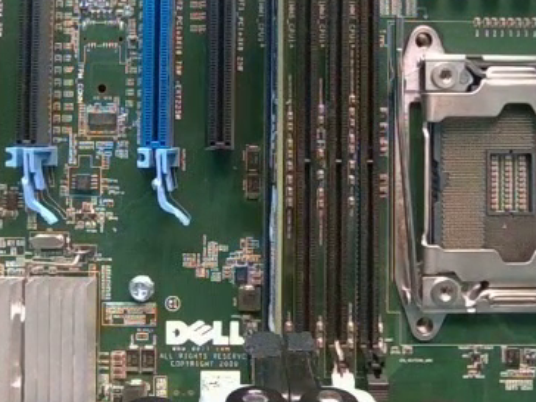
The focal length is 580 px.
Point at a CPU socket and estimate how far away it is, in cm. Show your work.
Location: (514, 218)
Endpoints: (518, 56), (518, 312)
Span in pixels = 312 - 56 = 256 px
True span ~ 8.4 cm
Depth = focal length * true span / span in pixels = 580 * 8.4 / 256 = 19.0 cm
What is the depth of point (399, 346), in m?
0.191
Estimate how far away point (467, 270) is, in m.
0.186
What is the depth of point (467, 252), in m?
0.187
